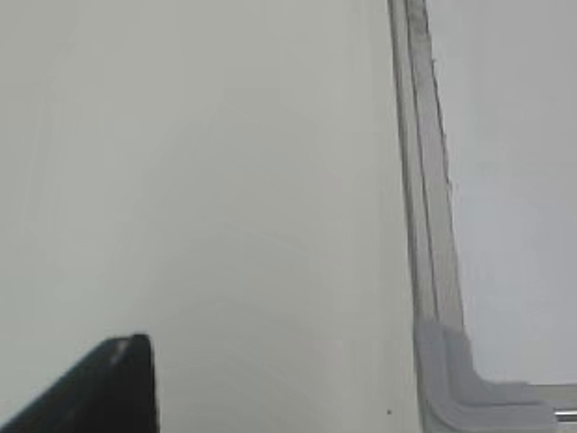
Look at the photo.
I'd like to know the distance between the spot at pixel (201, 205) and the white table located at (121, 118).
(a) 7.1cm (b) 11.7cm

a

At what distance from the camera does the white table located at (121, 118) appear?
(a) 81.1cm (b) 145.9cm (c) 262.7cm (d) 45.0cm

d

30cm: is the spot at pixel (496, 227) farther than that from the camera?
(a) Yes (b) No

a

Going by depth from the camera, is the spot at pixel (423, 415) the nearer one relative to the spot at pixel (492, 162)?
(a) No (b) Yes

b

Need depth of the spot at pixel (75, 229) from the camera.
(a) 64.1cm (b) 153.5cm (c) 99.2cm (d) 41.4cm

d

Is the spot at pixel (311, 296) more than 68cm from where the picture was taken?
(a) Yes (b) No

b

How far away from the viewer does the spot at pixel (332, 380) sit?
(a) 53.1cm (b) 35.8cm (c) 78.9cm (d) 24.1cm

b

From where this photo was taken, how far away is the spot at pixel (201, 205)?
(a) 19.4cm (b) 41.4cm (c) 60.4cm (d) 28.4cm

b

